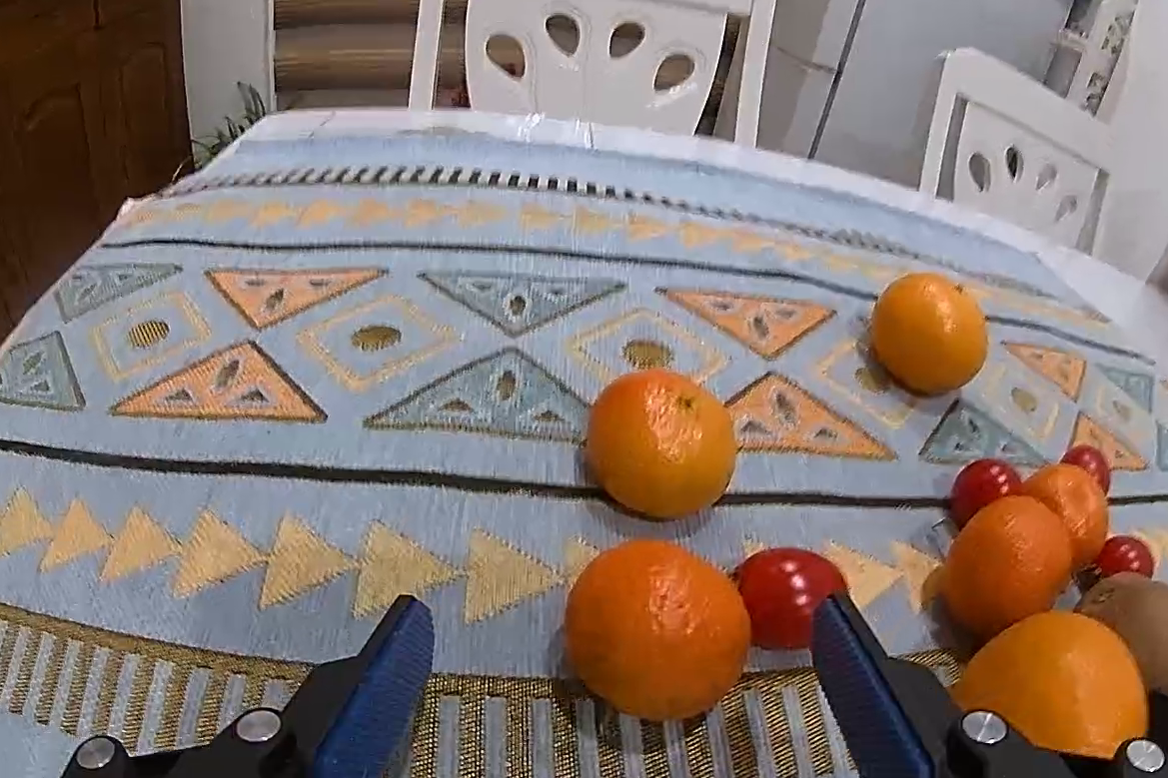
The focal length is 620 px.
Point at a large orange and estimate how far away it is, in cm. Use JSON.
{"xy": [653, 624], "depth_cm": 12.1}
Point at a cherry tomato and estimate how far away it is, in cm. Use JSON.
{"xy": [986, 479], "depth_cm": 19.0}
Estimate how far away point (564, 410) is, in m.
0.204
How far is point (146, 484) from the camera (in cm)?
14.8
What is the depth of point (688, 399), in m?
0.172
